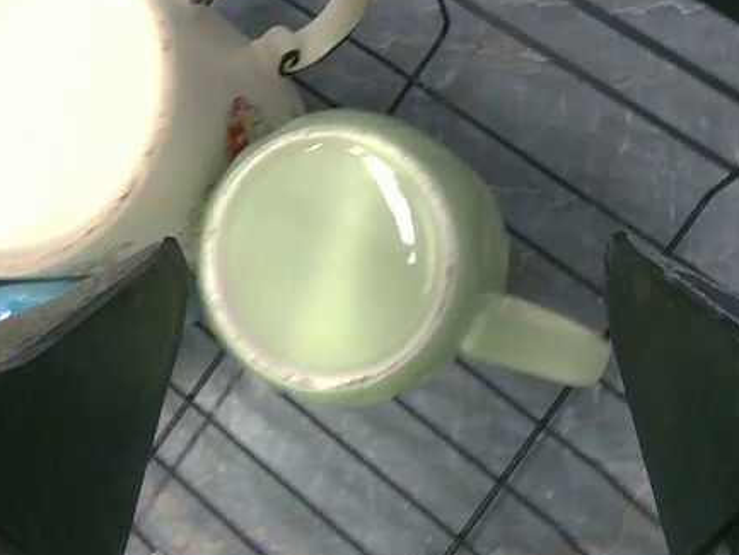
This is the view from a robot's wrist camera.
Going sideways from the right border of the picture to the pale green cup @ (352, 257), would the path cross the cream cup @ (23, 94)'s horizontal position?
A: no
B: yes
A
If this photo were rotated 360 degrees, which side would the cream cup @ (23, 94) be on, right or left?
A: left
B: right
A
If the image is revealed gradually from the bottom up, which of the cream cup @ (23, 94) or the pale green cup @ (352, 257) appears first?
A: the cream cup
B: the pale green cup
B
